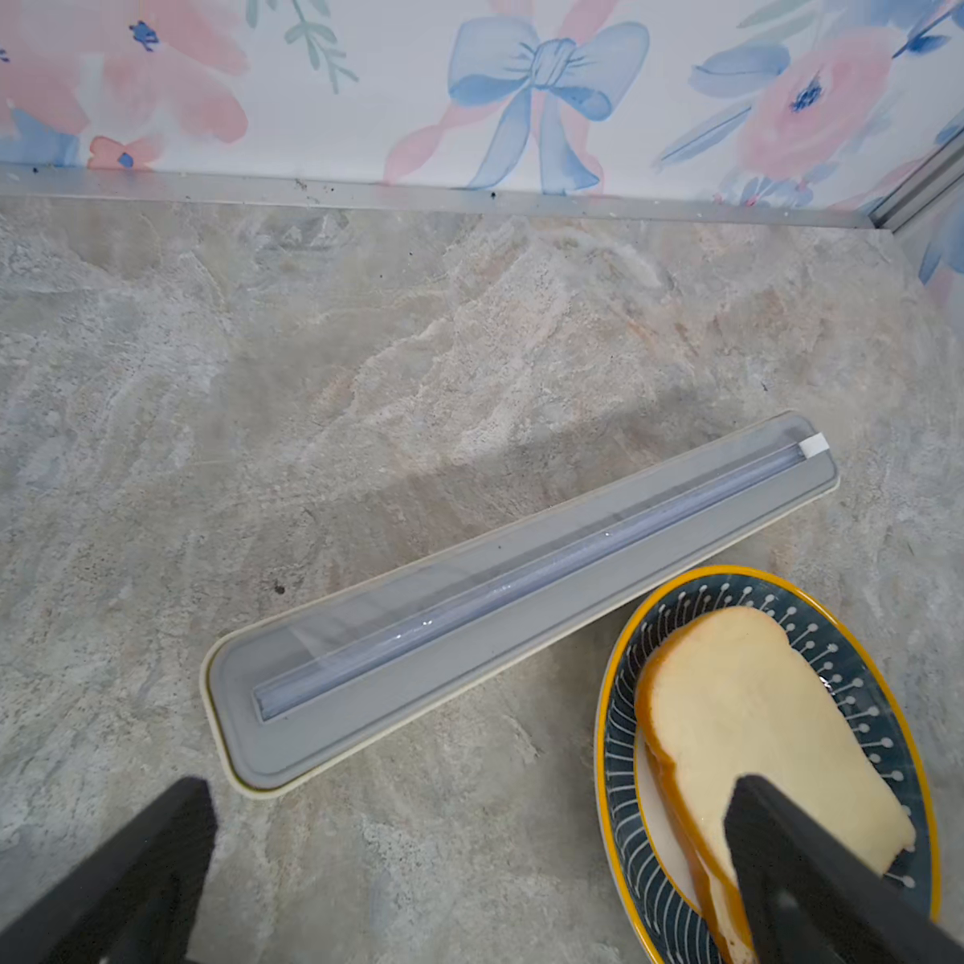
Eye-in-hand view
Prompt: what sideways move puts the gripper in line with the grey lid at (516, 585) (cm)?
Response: 1.8 centimeters to the right

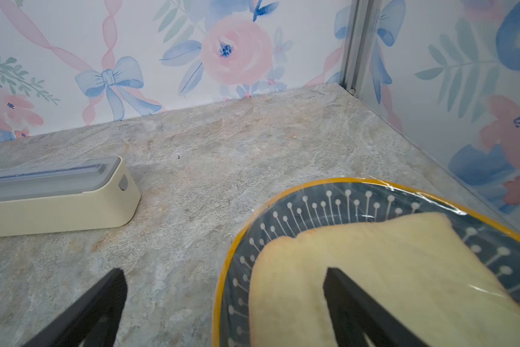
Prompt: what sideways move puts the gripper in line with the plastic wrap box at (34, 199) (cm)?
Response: 20.4 centimeters to the left

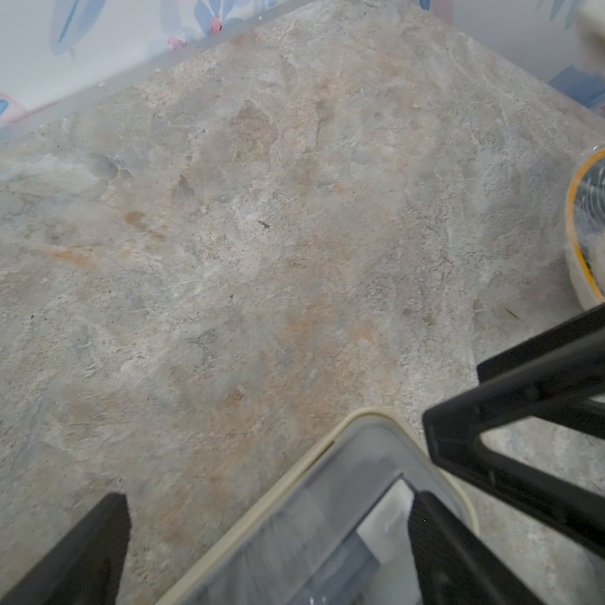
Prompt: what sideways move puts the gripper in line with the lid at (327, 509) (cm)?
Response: 1.7 centimeters to the right

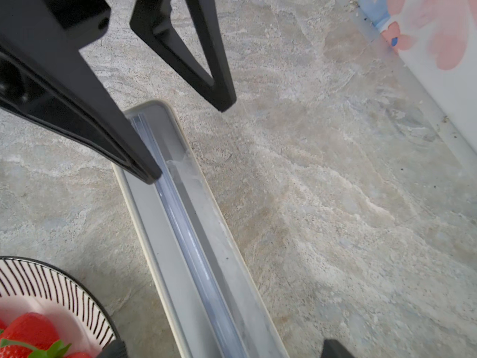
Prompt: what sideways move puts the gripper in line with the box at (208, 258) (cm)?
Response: 1.3 centimeters to the left

